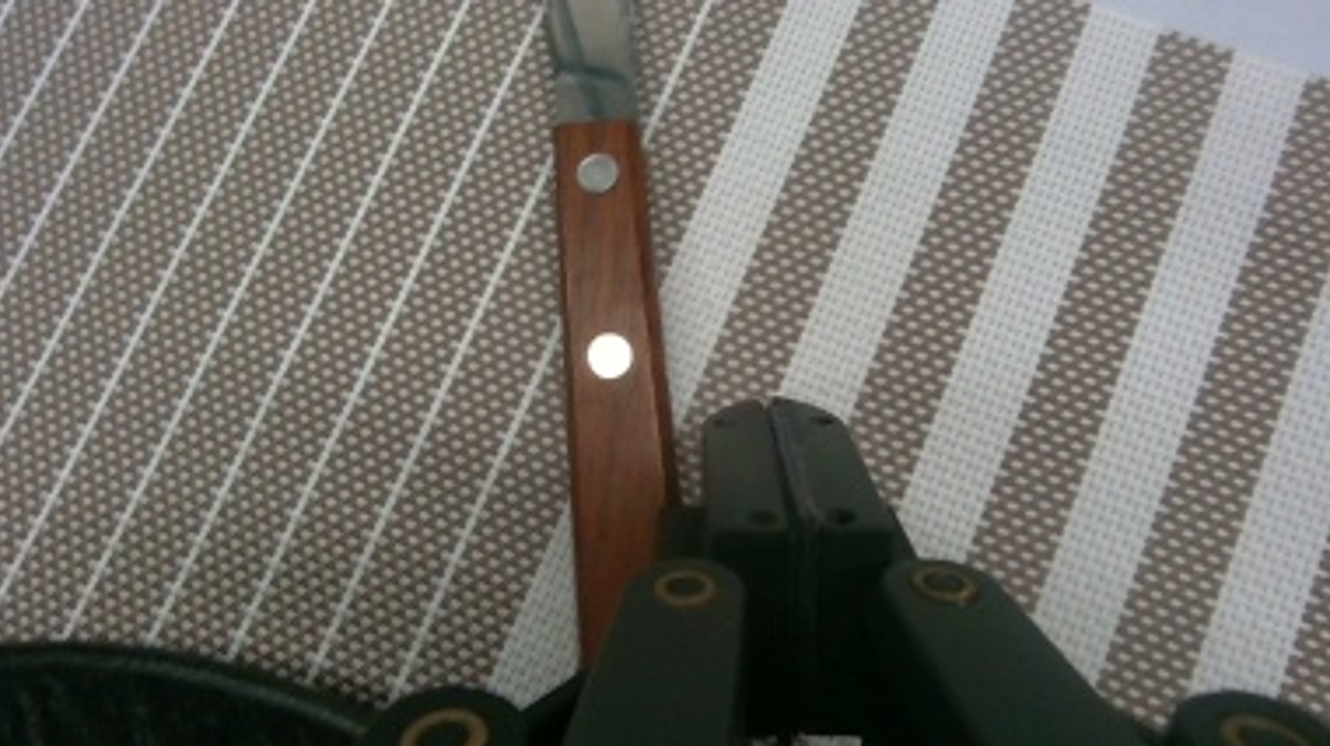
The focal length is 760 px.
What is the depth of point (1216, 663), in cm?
10.4
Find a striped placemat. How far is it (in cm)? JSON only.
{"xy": [1048, 236], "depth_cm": 11.5}
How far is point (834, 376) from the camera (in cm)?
11.3
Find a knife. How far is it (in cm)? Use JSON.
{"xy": [621, 453], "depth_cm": 9.0}
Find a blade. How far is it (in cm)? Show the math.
Pixel: (589, 36)
Opposite edges: (553, 62), (630, 57)
Size in the image = √((630 - 553)² + (62 - 57)²) = 77 px
Actual size ≈ 1.2 cm
Distance = focal length × actual size / size in the image = 760 × 1.2 / 77 = 11.8 cm
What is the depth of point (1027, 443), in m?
0.110
